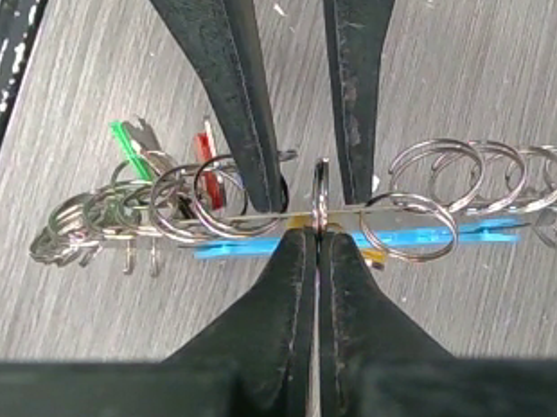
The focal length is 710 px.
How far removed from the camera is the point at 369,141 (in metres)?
0.143

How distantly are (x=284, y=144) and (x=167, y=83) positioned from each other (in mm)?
70

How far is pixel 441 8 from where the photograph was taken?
389 millimetres

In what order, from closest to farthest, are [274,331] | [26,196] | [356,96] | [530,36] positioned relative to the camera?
[274,331] < [356,96] < [26,196] < [530,36]

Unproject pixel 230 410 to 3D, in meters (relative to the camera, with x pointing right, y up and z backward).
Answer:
(-0.003, -0.012, -0.043)

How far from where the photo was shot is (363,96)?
0.134m

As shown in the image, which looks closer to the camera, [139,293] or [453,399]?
[453,399]

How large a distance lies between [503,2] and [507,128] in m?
0.073

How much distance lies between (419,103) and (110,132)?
0.552ft

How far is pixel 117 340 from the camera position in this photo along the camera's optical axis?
377 millimetres

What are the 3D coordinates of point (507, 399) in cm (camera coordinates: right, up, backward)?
(1.1, -0.9, -3.3)

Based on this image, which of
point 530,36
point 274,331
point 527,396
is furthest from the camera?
point 530,36

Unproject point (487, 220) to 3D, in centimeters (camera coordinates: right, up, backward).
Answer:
(4.9, -0.3, -16.2)

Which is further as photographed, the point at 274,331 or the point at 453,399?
the point at 274,331

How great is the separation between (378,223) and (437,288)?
0.249 m

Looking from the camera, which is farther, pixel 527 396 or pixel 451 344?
pixel 451 344

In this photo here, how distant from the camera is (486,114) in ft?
1.294

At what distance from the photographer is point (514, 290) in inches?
15.77

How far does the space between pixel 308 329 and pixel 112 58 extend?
0.305 metres

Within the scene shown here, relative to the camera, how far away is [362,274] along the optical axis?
11.6cm

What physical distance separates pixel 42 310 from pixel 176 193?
0.766ft

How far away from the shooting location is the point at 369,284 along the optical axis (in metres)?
0.111

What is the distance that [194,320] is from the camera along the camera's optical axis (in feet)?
1.250
